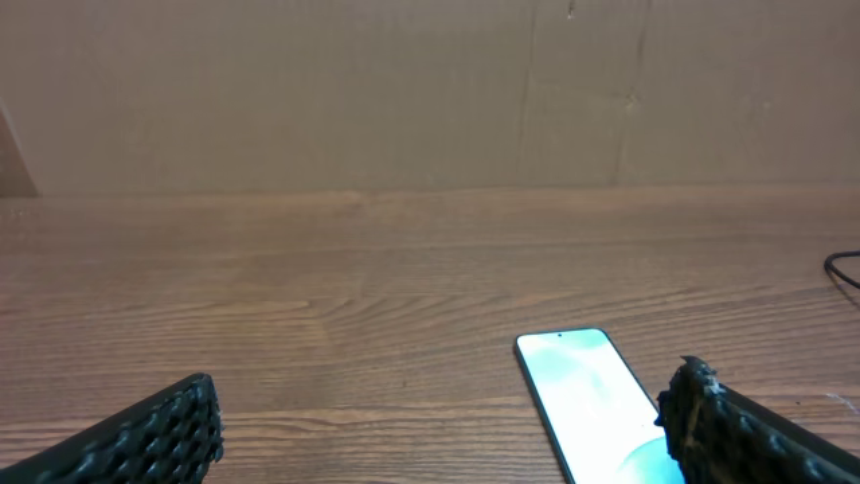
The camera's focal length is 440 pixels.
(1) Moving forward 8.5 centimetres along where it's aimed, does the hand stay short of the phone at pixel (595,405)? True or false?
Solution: true
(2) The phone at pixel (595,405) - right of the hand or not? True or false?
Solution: true
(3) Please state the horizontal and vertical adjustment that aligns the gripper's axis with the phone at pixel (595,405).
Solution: right: 11.2 centimetres; down: 15.5 centimetres
